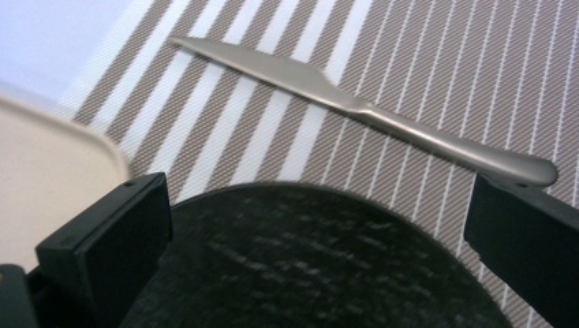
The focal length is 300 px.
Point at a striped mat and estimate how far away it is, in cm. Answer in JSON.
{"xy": [478, 82], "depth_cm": 17.8}
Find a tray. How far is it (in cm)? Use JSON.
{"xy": [47, 178], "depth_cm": 16.0}
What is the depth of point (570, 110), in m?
0.173
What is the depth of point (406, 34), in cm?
18.8
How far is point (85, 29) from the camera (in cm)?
18.9
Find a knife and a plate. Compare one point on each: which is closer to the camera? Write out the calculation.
Knife: at (355, 103), depth ≈ 17.0 cm
Plate: at (307, 260), depth ≈ 13.3 cm
Compare the depths: 13.3 < 17.0
Answer: plate
